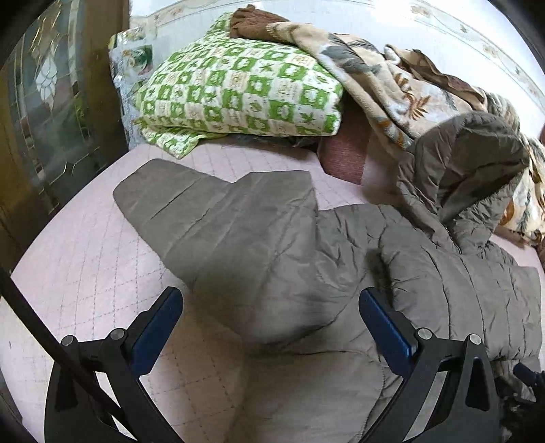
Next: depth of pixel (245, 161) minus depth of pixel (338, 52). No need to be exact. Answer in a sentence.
Along the optical axis, pixel (245, 161) is offset behind pixel (338, 52) by 14 cm.
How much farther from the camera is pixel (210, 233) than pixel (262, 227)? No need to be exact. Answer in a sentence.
Taking pixel (262, 227) as the reference, pixel (210, 233) is farther away by 4 cm.
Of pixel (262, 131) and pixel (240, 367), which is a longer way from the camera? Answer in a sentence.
Of pixel (262, 131) and pixel (240, 367), the one farther from the camera is pixel (262, 131).
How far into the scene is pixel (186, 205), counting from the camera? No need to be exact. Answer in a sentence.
Pixel (186, 205) lies at roughly 29 cm from the camera.
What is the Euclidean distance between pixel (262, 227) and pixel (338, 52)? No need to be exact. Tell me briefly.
Straight-line distance, pixel (262, 227) to pixel (338, 52): 35 cm.
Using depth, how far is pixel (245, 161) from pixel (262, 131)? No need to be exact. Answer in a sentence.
In the real scene, pixel (245, 161) and pixel (262, 131) are separated by 7 cm, point to point.
